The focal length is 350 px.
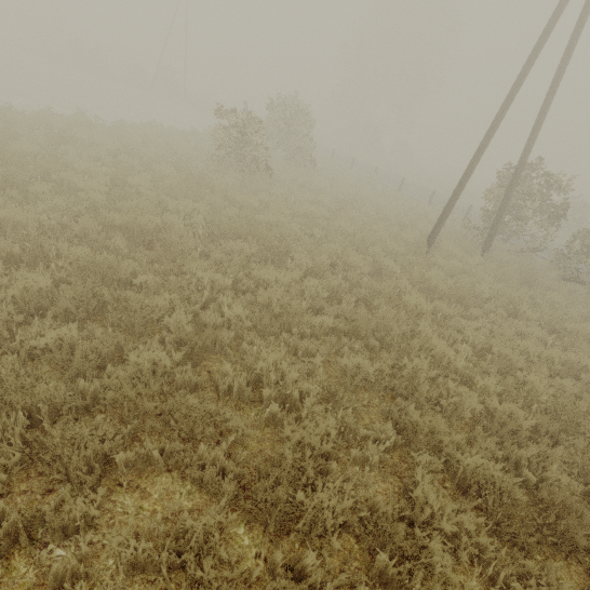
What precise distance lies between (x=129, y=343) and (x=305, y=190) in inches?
449

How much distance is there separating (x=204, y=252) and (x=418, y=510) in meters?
6.07

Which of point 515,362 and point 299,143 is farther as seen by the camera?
point 299,143

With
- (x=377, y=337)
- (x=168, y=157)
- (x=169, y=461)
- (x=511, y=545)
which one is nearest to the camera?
(x=169, y=461)

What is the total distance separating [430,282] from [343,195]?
28.6 ft

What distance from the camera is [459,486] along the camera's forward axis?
13.0ft

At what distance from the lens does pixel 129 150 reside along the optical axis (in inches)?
472

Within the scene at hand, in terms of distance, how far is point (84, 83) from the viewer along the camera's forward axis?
1354 inches

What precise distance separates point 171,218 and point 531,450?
774 cm

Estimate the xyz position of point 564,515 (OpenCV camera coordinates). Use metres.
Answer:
(2.79, 2.29, 3.37)

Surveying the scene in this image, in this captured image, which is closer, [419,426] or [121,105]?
[419,426]

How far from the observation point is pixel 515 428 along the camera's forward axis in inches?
178

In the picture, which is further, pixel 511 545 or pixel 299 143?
pixel 299 143

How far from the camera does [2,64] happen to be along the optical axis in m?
31.4

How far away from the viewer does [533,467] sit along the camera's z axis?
14.0 feet

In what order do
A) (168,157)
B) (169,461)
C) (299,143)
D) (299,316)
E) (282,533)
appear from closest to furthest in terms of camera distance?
(282,533) → (169,461) → (299,316) → (168,157) → (299,143)

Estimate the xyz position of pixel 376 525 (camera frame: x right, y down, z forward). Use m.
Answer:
(0.82, 2.32, 3.33)

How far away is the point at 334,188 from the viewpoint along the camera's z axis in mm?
17521

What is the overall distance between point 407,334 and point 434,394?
1561 millimetres

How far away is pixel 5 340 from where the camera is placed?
3988mm

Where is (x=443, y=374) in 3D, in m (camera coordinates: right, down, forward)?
(2.47, 1.32, 5.60)
